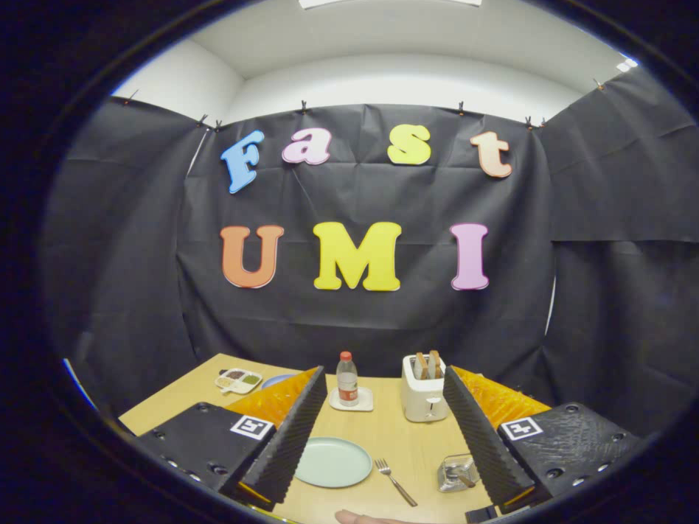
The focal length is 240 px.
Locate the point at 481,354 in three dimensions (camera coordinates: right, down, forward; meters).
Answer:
(0.581, 0.491, 0.881)

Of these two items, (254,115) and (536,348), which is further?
(254,115)

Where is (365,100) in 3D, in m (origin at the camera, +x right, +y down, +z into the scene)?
(0.033, -0.995, 0.987)

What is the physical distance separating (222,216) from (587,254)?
164.3cm

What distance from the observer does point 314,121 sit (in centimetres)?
103.1

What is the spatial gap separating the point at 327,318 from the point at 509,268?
835 mm

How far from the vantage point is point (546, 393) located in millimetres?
636

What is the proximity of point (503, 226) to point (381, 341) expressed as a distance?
782 millimetres

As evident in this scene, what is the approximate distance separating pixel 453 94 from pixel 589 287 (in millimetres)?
1316

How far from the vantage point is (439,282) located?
0.923 m

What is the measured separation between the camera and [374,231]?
980 mm

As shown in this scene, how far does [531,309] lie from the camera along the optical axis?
0.808m

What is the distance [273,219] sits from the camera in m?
1.028

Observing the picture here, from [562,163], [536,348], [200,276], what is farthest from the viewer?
[200,276]

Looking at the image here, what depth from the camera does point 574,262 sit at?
0.640 meters

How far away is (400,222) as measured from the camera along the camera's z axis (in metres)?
0.968

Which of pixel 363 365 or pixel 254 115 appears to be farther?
pixel 254 115

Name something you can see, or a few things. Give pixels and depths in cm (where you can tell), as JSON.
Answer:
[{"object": "fork", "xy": [394, 480]}, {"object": "table", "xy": [383, 432], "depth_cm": 48.1}, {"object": "plate", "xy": [332, 463]}, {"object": "holder", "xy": [455, 467]}]
